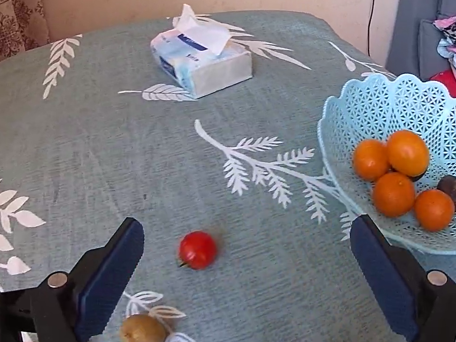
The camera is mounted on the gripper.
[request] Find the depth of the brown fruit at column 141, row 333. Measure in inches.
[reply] 5.5 inches, roughly.
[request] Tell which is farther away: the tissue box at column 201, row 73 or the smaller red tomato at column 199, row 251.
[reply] The farther one is the tissue box.
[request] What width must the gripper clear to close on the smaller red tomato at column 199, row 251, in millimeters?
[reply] I'd say 28 millimeters.
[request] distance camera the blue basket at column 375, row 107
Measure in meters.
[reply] That's 0.302 meters.
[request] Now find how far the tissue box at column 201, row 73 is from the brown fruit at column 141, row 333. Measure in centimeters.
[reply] It comes to 27.8 centimeters.
